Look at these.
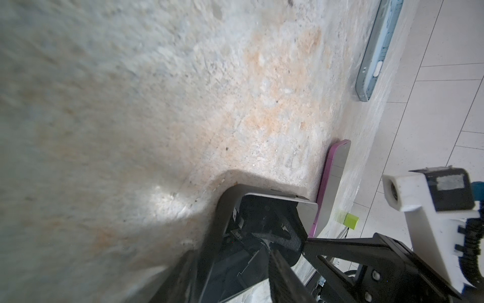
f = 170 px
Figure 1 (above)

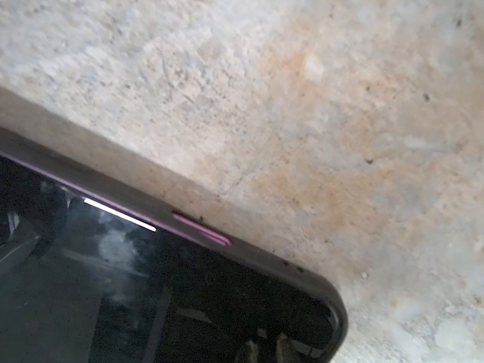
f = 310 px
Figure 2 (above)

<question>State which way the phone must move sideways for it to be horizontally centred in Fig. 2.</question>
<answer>right</answer>
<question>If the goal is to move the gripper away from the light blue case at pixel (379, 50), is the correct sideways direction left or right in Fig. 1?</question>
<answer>left</answer>
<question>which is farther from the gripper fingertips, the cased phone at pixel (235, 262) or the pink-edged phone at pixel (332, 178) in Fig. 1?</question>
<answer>pink-edged phone</answer>
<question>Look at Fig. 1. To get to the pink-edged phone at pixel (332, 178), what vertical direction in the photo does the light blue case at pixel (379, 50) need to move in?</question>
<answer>down</answer>
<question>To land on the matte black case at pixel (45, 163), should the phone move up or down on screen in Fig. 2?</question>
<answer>up</answer>
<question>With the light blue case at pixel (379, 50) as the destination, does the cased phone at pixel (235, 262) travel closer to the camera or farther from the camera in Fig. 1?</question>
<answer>farther</answer>
